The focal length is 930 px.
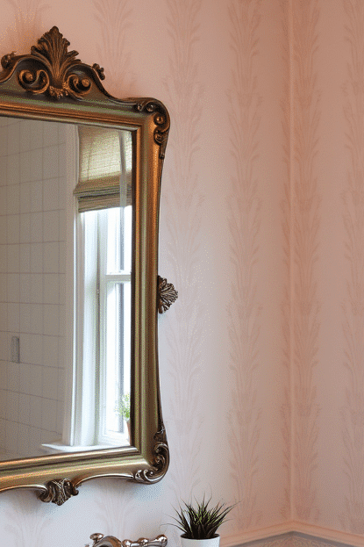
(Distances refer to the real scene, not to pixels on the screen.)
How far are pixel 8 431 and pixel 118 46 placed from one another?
864 mm

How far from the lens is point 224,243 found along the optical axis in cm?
225

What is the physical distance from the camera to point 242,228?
2293 mm

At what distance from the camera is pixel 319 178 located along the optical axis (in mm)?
2330

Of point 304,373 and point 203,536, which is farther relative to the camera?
point 304,373

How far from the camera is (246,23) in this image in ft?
7.60

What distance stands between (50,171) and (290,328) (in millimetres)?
804

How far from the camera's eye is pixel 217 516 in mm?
2084

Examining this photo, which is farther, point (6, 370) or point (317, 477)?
point (317, 477)

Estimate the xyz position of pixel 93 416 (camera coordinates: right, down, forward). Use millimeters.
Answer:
(-188, 304, 1955)

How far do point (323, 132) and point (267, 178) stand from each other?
18 cm

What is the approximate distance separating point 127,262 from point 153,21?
1.82 ft

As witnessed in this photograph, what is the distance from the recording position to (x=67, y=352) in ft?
6.28

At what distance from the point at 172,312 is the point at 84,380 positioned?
299mm

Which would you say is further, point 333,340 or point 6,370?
point 333,340

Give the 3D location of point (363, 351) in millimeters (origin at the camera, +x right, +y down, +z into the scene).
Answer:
(433, 187, 2192)

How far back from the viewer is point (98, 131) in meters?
1.99

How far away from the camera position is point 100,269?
1.97m

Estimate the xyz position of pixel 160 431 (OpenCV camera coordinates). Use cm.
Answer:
(-5, 35, 206)

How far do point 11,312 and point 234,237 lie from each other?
661mm

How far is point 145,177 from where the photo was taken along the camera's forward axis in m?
2.06
